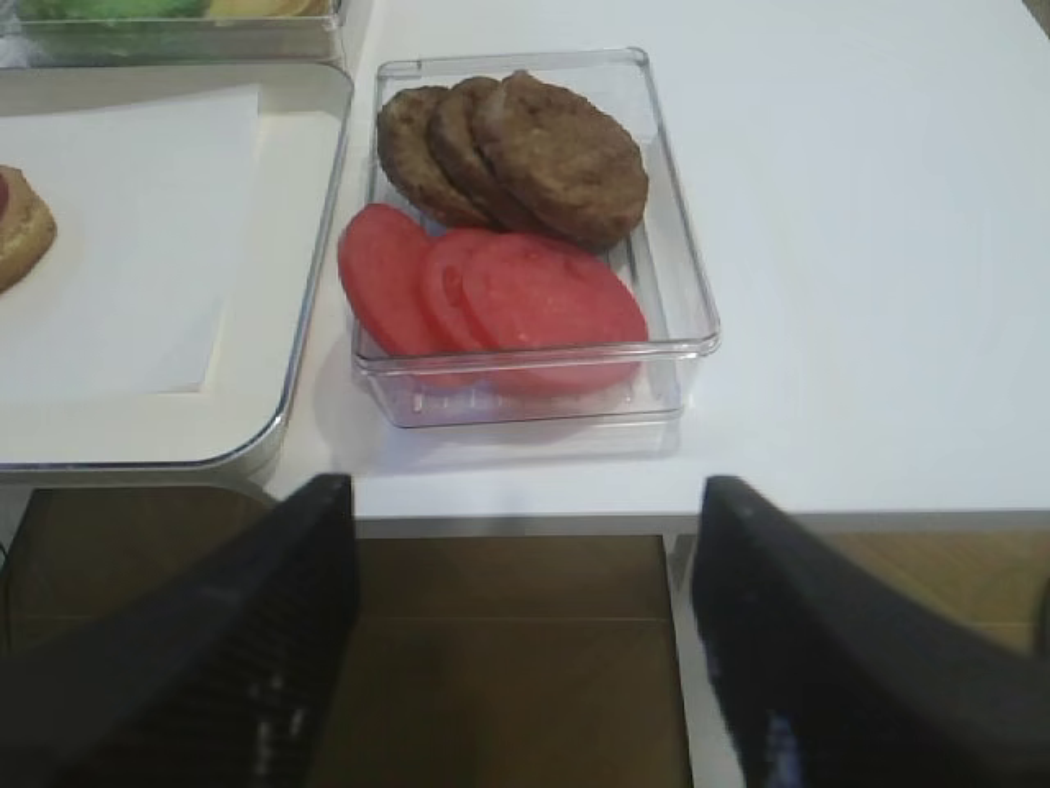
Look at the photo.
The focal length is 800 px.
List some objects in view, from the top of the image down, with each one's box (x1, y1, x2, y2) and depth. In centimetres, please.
- clear plastic container: [0, 0, 349, 67]; 43.1 cm
- clear plastic container: [353, 49, 720, 427]; 37.6 cm
- white tray: [0, 64, 353, 483]; 32.4 cm
- brown burger patty: [472, 71, 648, 248]; 35.7 cm
- brown burger patty: [428, 77, 550, 235]; 34.9 cm
- white paper sheet: [0, 87, 258, 402]; 40.6 cm
- brown burger patty: [377, 87, 494, 227]; 34.8 cm
- brown burger patty: [0, 166, 57, 292]; 37.4 cm
- red tomato slice: [338, 204, 445, 355]; 31.0 cm
- red tomato slice: [420, 228, 497, 351]; 31.3 cm
- red tomato slice: [463, 233, 648, 396]; 32.6 cm

